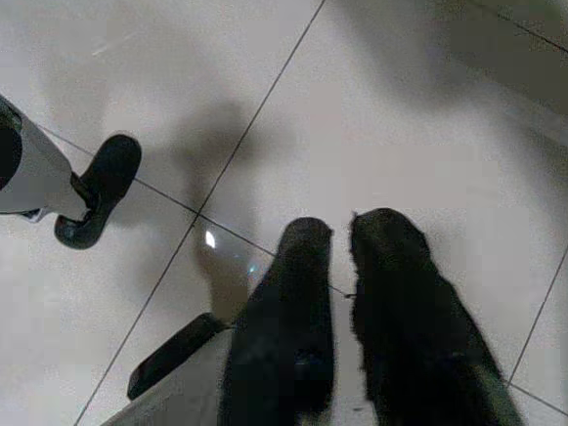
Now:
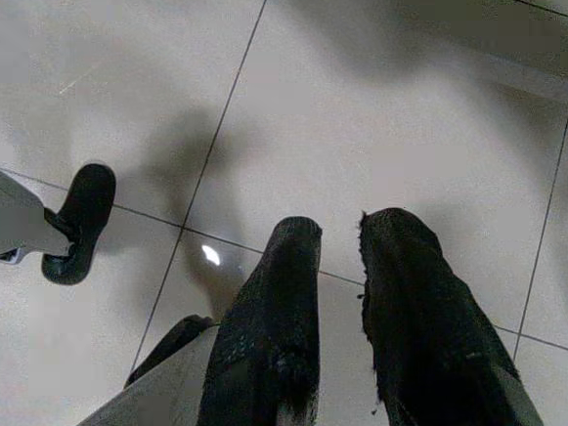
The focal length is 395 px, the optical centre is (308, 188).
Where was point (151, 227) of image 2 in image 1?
[167, 207]
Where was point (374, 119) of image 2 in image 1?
[405, 143]
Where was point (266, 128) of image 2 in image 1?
[298, 131]
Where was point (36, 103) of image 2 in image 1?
[78, 64]
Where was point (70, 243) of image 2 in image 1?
[87, 209]
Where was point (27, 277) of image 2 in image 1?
[41, 236]
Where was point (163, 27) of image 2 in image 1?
[215, 13]
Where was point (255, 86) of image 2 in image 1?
[295, 88]
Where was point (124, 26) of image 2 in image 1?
[177, 5]
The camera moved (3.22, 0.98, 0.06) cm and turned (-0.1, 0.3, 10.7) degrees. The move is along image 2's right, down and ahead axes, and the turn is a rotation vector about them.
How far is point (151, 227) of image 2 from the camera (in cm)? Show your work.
Match in image 1: (167, 207)
Lens distortion: small
Without the rotation = (167, 207) rotated by (0.1, -0.3, -10.7) degrees = (171, 232)
Shift in x = 171 - 151 = 20 px
Pixels from centre = 171 - 308 = -137 px
Depth = (focal length * move right - pixels from centre * move ahead) / shift = (395 * 3.22 - (-137) * 0.06) / 20 = (1271.9 - (-8.22)) / 20 = 1280.12 / 20 = 64.0 cm
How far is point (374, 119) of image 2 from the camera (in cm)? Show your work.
Match in image 1: (405, 143)
Lens distortion: small
Without the rotation = (405, 143) rotated by (0.1, -0.3, -10.7) degrees = (393, 125)
Shift in x = 393 - 374 = 19 px
Pixels from centre = 393 - 308 = 85 px
Depth = (focal length * move right - pixels from centre * move ahead) / shift = (395 * 3.22 - 85 * 0.06) / 19 = (1271.9 - 5.1) / 19 = 1266.8 / 19 = 66.7 cm
